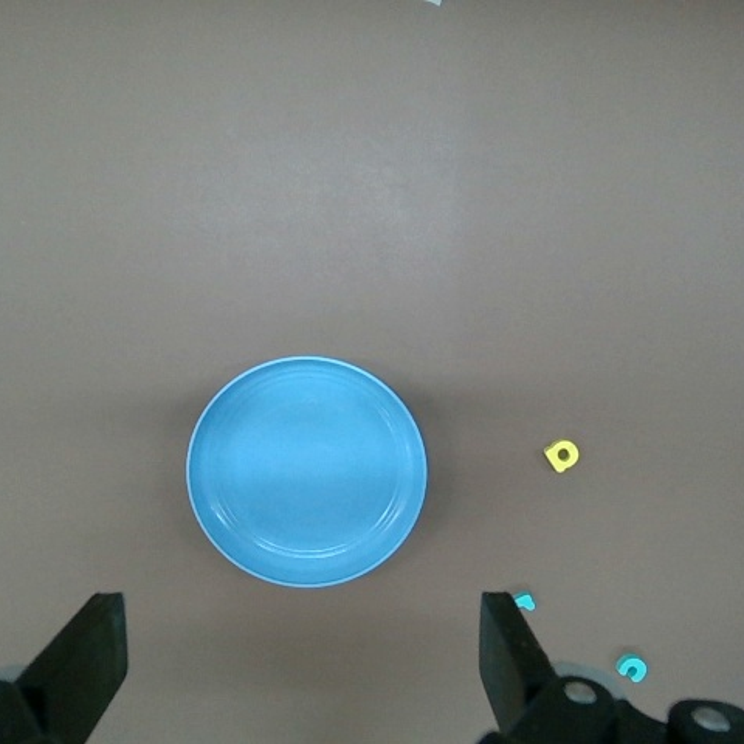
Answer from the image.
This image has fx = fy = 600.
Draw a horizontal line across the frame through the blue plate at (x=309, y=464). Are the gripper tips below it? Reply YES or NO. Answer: YES.
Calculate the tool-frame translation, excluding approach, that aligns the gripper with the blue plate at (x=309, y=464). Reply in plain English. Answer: You'd move 0.8in left and 1.7in down.
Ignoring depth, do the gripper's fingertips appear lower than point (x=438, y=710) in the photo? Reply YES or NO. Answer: NO.
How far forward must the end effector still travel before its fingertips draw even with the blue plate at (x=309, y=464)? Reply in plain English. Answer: About 13.8in, forward only.
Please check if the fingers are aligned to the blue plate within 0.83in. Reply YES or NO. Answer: NO.
